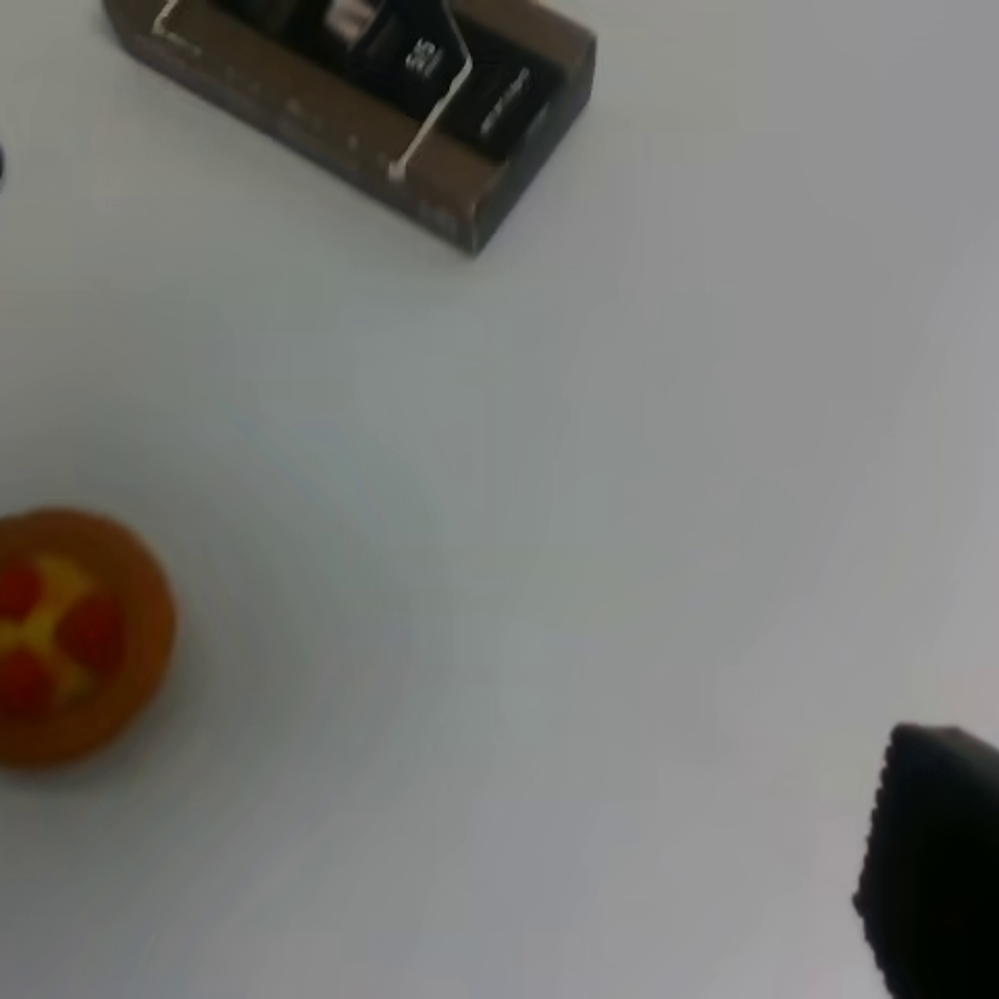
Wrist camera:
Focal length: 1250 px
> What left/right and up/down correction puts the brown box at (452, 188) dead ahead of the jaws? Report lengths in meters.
Right: 0.031 m / up: 0.020 m
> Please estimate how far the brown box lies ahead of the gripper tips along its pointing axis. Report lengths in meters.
About 0.273 m
